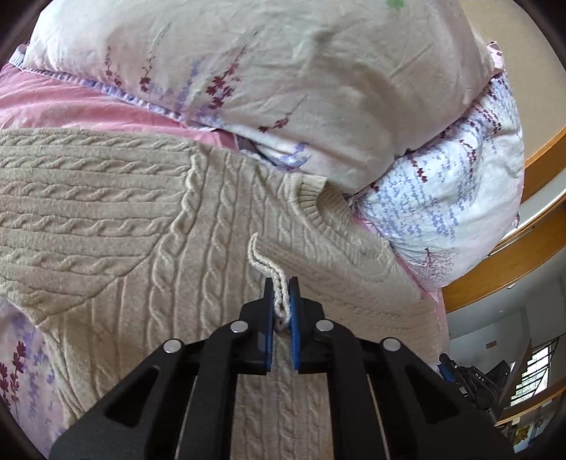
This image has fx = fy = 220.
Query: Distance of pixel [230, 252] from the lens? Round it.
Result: I'd estimate 6 in.
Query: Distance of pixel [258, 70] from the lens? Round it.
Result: I'd estimate 5 in.
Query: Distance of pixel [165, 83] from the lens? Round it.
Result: I'd estimate 5 in.
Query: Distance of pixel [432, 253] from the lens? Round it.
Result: I'd estimate 12 in.
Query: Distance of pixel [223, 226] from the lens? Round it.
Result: I'd estimate 6 in.
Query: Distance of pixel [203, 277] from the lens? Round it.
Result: I'd estimate 5 in.
